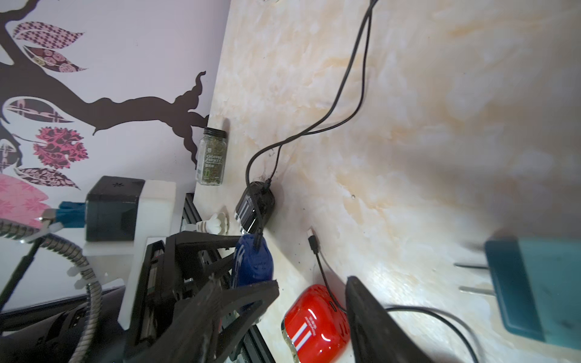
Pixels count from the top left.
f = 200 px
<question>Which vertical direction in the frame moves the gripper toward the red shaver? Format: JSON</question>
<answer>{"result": "down"}</answer>
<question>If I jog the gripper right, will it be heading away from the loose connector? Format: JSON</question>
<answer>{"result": false}</answer>
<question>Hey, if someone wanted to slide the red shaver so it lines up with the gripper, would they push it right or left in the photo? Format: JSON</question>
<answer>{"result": "left"}</answer>
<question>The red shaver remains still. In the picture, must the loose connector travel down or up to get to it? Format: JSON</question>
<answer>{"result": "down"}</answer>
